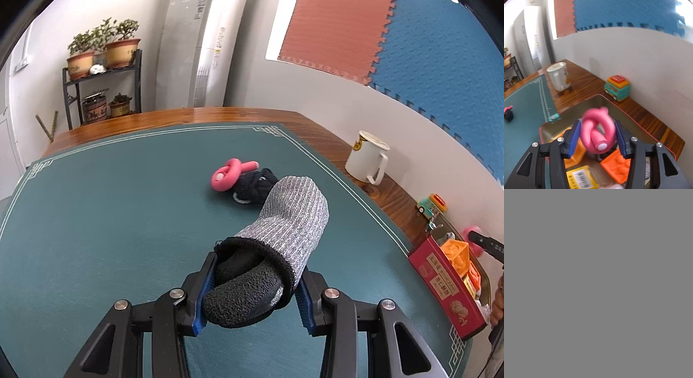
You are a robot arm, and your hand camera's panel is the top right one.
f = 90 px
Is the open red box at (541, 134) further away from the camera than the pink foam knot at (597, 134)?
Yep
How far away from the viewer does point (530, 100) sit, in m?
0.332 meters
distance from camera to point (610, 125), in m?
0.099 meters
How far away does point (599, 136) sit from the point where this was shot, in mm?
95 millimeters
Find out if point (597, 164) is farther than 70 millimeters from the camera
Yep
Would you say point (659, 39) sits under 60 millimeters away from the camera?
Nope
